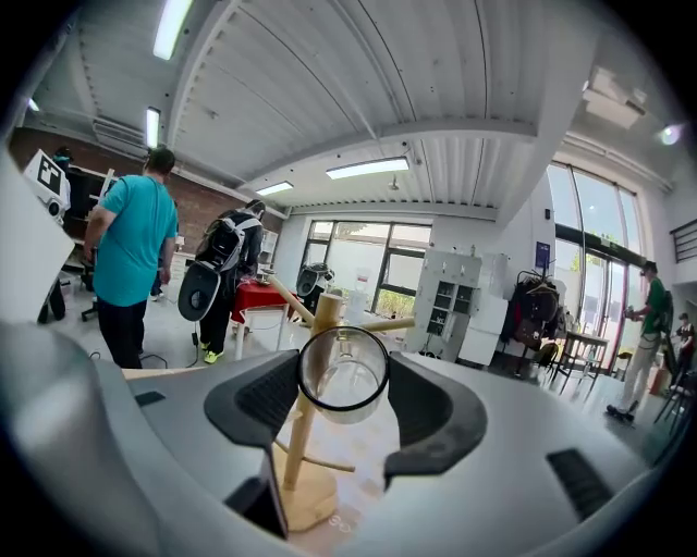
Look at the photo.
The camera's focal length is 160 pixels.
What distance separates the spot at pixel (410,337) from the camera (meters)? Format: JSON
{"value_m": 2.6}

Is the spot at pixel (194,234) nearer the camera than the spot at pixel (433,349), or is it the reverse? Format: JSON
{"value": "spot at pixel (433,349)"}

Does the mug tree seen at (308,413) lie beyond 0.05 m of the camera? Format: JSON
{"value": true}

